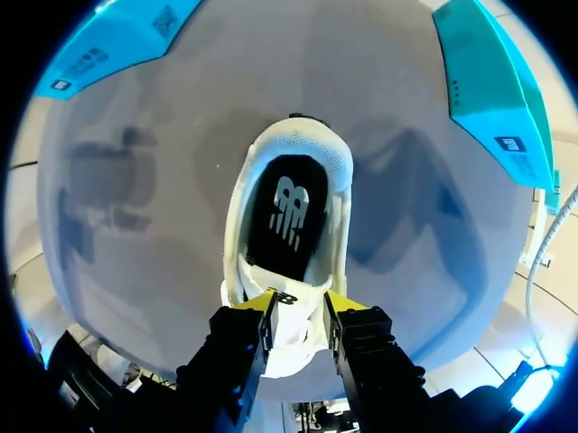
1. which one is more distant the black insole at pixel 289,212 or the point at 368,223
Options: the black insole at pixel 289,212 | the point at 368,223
the point at 368,223
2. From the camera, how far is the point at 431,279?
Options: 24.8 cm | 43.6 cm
24.8 cm
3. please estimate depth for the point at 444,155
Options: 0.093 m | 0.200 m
0.200 m
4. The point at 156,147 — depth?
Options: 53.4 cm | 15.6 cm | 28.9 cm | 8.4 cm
15.6 cm
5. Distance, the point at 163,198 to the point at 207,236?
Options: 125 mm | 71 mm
71 mm
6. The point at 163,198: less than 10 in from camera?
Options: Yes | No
Yes
